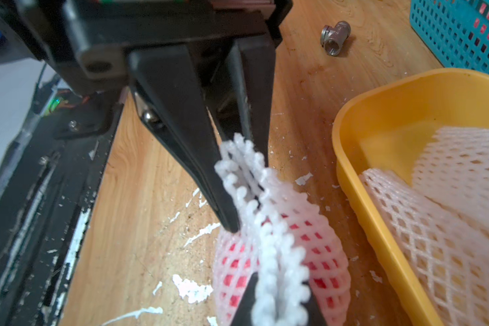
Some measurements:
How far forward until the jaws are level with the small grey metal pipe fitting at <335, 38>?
29.6 cm

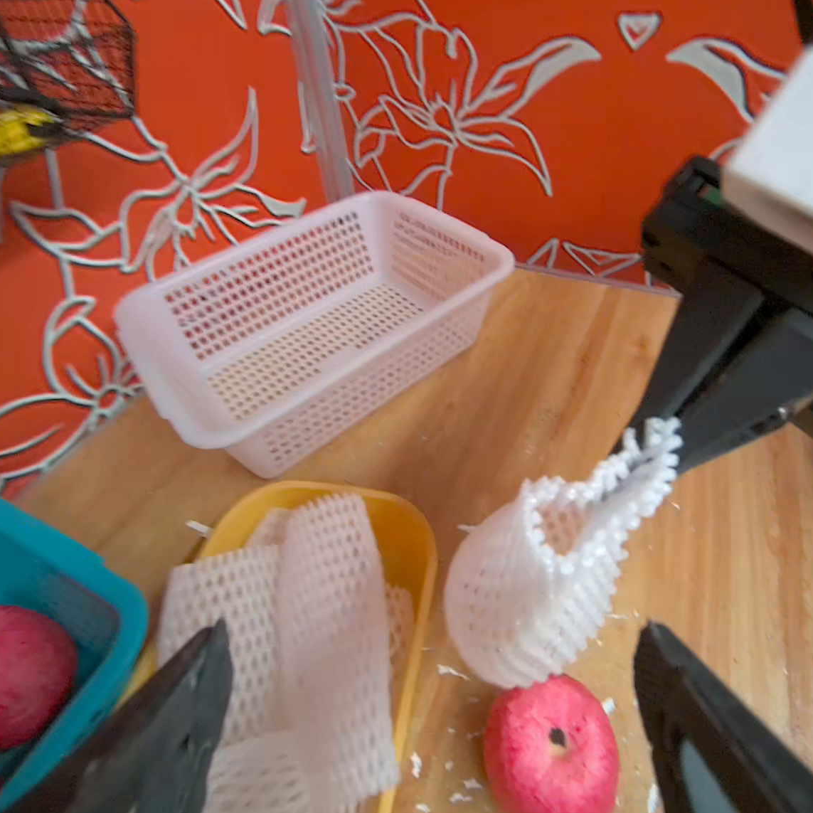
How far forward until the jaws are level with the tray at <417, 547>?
19.3 cm

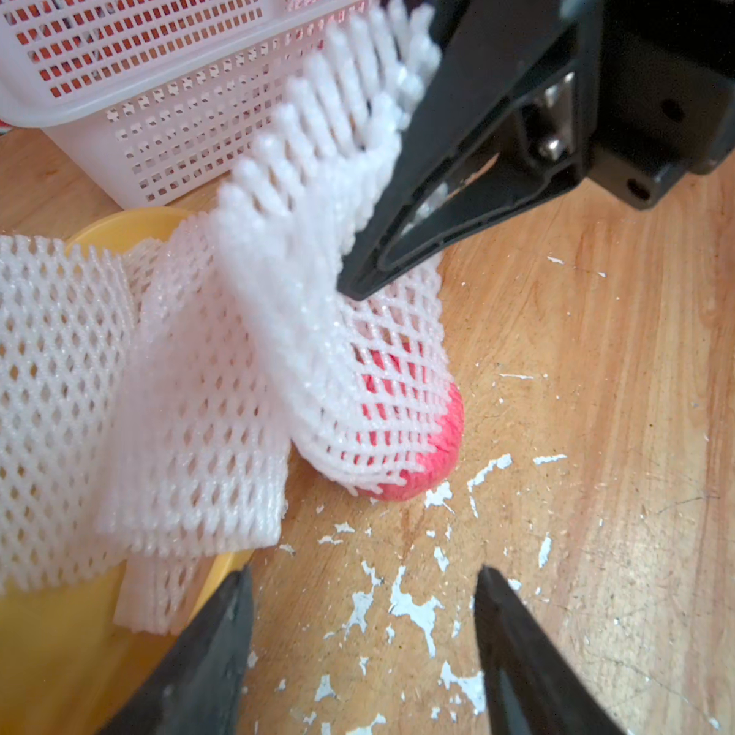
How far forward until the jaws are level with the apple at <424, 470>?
7.3 cm

